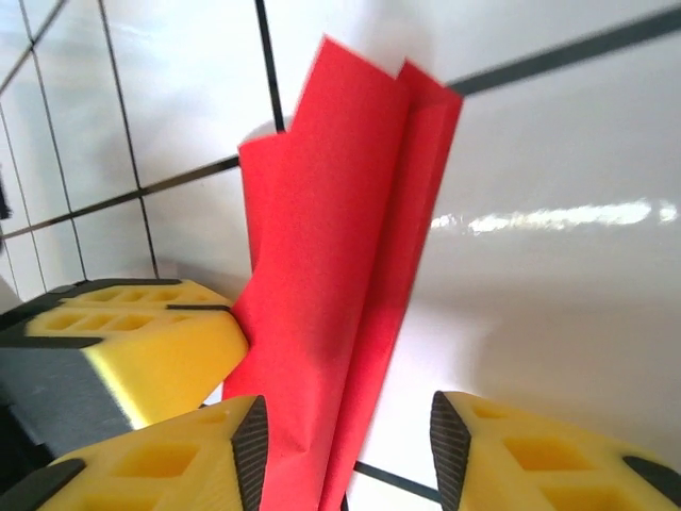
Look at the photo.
Going by the hand-eye camera, the hand must shift toward the red paper at (342, 188) up.
The forward distance from the fingertips along the tool axis to the red paper at (342, 188) is 0.9 inches.
